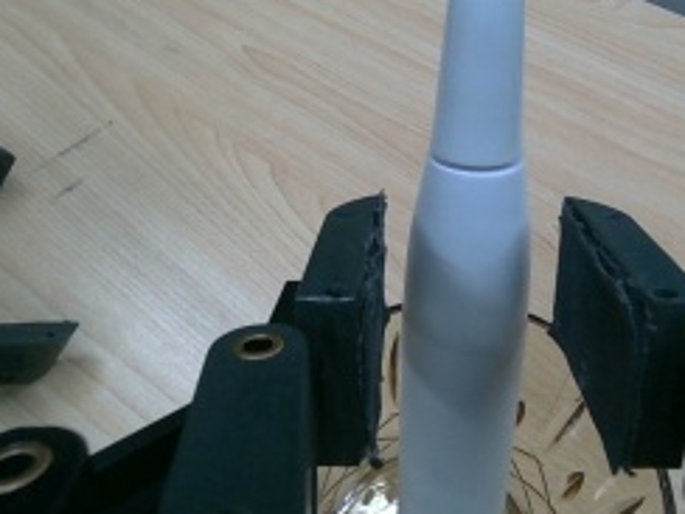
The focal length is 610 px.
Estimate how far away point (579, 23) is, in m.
0.358
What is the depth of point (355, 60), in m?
0.330
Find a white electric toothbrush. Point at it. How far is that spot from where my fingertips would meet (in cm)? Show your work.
Where the fingertips would meet: pixel (468, 243), depth ≈ 11.2 cm
White electric toothbrush: pixel (467, 240), depth ≈ 8.6 cm
Ahead = object depth − fingertip depth = 8.6 − 11.2 = -2.6 cm
Right of the fingertips ≈ -0.2 cm
Down from the fingertips ≈ -0.2 cm
Straight-line distance = √(ahead² + right² + down²) = √((-2.6)² + (-0.2)² + (-0.2)²) = 2.6 cm
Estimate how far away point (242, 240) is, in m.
0.261
